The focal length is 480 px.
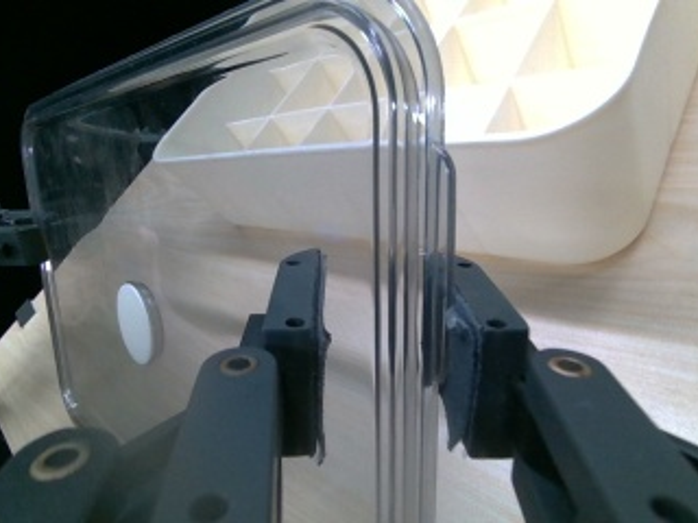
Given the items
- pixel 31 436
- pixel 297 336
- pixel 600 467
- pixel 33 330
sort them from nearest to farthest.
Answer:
pixel 600 467, pixel 297 336, pixel 31 436, pixel 33 330

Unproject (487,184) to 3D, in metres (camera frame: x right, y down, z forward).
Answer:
(0.048, -0.027, 0.168)

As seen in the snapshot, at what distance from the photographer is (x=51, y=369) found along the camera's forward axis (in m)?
0.392

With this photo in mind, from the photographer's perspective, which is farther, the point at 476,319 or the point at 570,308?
the point at 570,308

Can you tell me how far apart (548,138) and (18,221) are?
30.4 cm

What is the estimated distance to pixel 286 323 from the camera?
0.077 metres

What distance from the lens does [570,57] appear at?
249 mm

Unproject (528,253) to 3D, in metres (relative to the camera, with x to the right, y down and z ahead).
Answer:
(0.074, -0.003, 0.198)

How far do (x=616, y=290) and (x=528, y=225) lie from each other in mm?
41

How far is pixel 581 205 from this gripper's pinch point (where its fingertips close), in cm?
9.3

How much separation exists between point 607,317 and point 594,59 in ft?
0.477

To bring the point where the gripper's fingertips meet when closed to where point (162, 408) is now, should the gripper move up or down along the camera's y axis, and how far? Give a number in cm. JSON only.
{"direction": "down", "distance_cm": 7.5}

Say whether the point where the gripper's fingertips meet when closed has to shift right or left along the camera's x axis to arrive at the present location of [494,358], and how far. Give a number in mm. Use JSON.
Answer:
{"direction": "right", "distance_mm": 17}

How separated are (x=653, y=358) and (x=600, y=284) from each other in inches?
1.34

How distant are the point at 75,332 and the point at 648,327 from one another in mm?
303

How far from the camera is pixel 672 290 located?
170 mm

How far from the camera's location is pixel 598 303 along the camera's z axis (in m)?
0.180

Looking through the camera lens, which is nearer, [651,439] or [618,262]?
[651,439]

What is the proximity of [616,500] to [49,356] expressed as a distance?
472 mm

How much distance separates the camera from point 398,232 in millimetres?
89

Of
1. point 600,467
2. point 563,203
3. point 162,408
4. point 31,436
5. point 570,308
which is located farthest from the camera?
point 31,436

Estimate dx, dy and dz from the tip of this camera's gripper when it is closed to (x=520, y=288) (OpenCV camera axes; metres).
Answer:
(0.066, 0.005, 0.088)

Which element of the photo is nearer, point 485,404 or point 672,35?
point 485,404

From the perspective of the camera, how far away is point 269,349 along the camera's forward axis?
7.5 centimetres

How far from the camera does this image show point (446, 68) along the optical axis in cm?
27.8

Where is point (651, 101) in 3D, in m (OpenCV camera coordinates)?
(0.099, -0.053, 0.158)

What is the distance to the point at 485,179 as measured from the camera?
6.58 inches
